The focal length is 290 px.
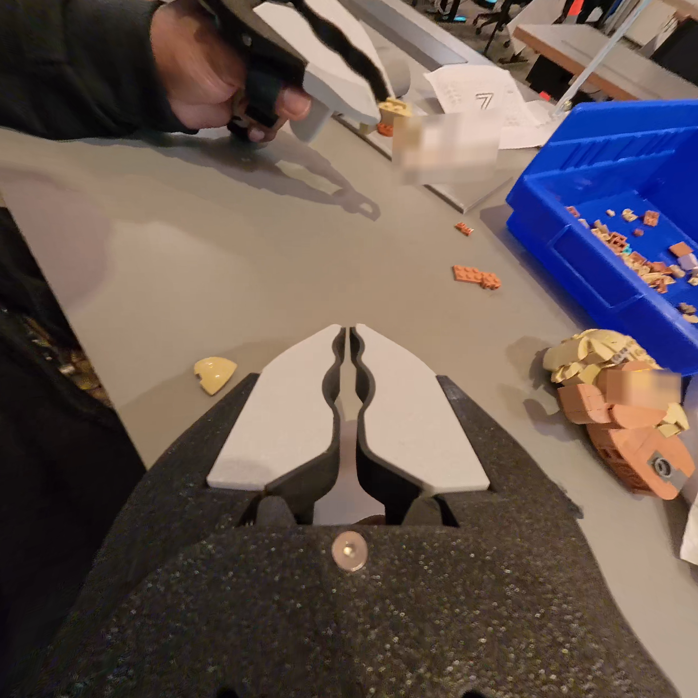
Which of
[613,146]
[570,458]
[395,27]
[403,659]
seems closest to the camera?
[403,659]

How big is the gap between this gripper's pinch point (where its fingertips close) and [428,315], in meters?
0.108

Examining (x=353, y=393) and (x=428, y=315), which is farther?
(x=428, y=315)

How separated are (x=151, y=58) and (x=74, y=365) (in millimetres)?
211

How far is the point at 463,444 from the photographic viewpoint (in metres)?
0.073

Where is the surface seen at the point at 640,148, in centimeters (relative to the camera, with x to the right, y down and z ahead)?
(31.6, -21.7, 31.8)

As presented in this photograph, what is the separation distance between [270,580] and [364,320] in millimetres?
181

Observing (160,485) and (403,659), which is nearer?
(403,659)

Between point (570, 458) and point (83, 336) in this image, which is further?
point (570, 458)

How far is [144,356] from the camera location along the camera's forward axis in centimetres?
17.1

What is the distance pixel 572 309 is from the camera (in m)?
0.270

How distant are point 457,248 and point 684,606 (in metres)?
0.281

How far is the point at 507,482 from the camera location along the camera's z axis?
0.214 ft

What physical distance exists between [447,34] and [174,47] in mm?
652

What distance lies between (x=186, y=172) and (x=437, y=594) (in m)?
0.317

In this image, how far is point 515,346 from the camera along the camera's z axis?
0.234 meters

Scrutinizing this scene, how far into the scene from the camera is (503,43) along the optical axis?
361.0 cm

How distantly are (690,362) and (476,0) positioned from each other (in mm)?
6222

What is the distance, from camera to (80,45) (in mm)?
195

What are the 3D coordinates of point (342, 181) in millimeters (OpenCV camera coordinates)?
(-6, -165, 289)

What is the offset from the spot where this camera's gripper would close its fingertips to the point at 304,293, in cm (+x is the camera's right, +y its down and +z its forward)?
(-3.2, -3.1, 7.2)

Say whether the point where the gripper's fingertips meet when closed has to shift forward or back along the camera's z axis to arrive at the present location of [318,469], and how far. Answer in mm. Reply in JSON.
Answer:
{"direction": "back", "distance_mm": 75}

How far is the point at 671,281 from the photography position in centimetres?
31.1

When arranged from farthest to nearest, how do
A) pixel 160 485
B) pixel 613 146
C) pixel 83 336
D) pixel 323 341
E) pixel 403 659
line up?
pixel 613 146 > pixel 83 336 > pixel 323 341 > pixel 160 485 > pixel 403 659

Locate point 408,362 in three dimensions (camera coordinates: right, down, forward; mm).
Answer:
(21, 5, 102)

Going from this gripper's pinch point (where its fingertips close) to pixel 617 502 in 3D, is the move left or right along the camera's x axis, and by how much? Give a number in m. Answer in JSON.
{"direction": "right", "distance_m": 0.173}

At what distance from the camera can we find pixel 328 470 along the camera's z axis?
0.072 m
